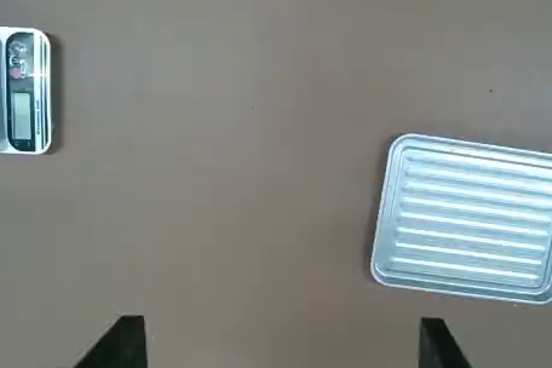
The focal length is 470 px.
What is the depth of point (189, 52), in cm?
57.4
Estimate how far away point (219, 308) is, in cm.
61.7
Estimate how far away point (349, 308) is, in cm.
62.3
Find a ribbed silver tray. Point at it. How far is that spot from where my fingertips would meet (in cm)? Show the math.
Where the fingertips would meet: at (285, 325), depth: about 15.6 cm
Ribbed silver tray: at (476, 217), depth: about 61.0 cm
Ahead = object depth - fingertip depth = 61.0 - 15.6 = 45.4 cm
Right of the fingertips: about 22.4 cm
Down from the fingertips: about 0.8 cm
Total distance = sqrt(ahead^2 + right^2 + down^2) = sqrt(45.4^2 + 22.4^2 + 0.8^2) = 50.6 cm
